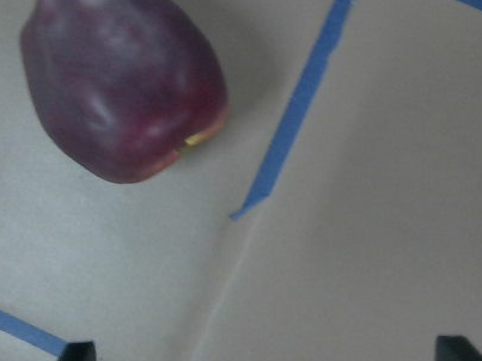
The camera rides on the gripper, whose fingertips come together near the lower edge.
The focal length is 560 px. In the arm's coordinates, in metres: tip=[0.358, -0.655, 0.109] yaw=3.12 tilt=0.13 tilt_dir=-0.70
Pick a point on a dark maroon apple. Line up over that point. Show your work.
Dark maroon apple: pixel (127, 86)
Spot straight below the gripper: (269, 263)
Offset right in the picture ≈ -0.055 m
Offset up in the picture ≈ 0.083 m
Picture right, in the arm's axes = (cos(yaw), sin(yaw)) = (cos(3.12), sin(3.12)) = (-1.000, 0.022)
Picture up, in the arm's axes = (-sin(yaw), cos(yaw)) = (-0.022, -1.000)
Move = offset right · picture right + offset up · picture up = -0.055 · (-1.000, 0.022) + 0.083 · (-0.022, -1.000) = (0.053, -0.084) m
New position = tip + move = (0.358, -0.655) + (0.053, -0.084) = (0.411, -0.739) m
Length of the move = √(0.053² + (-0.084)²) = 0.099 m
Lined up already (within 0.02 m)? 0.099 ≥ 0.02, so no
